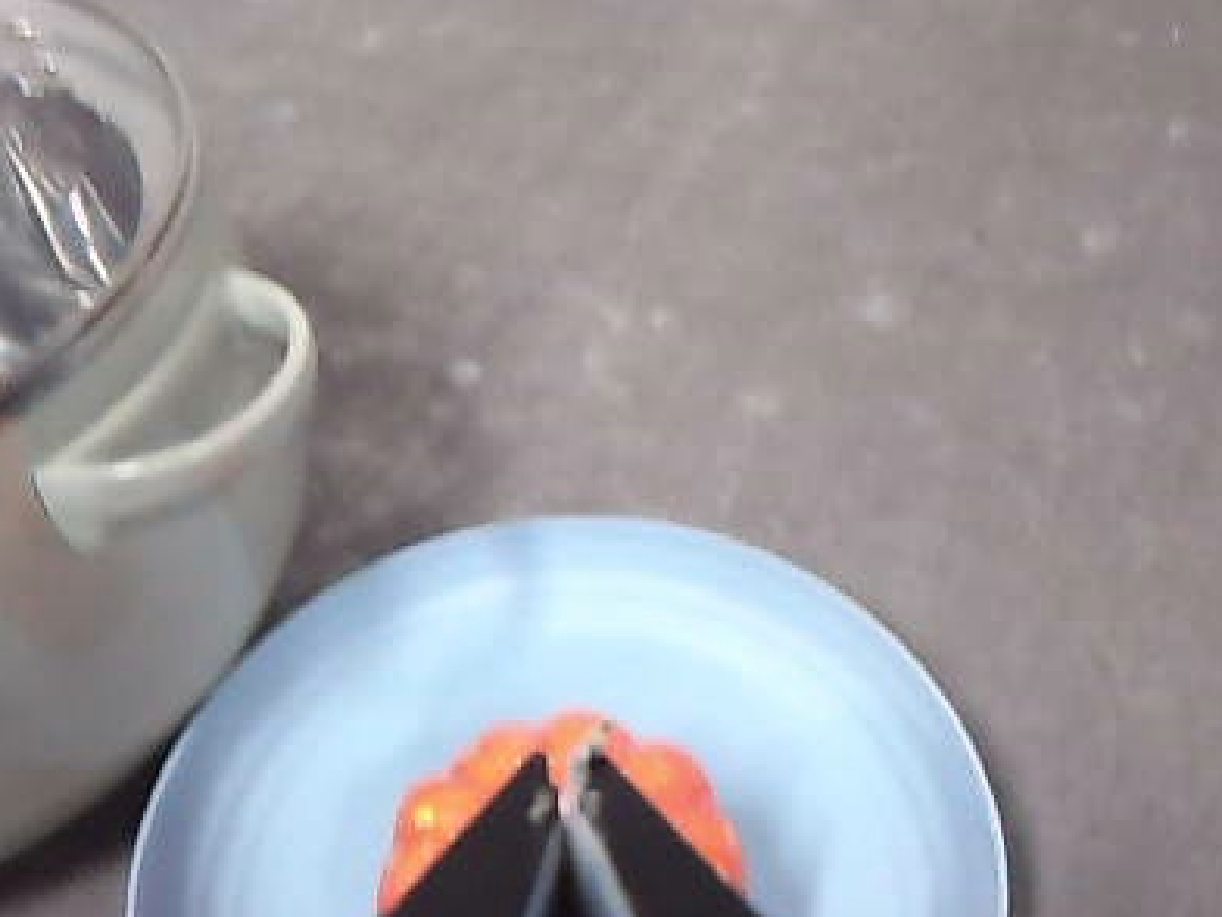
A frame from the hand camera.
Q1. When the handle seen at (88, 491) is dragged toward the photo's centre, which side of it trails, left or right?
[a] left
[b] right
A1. a

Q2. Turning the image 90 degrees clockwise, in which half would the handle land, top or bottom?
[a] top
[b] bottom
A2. a

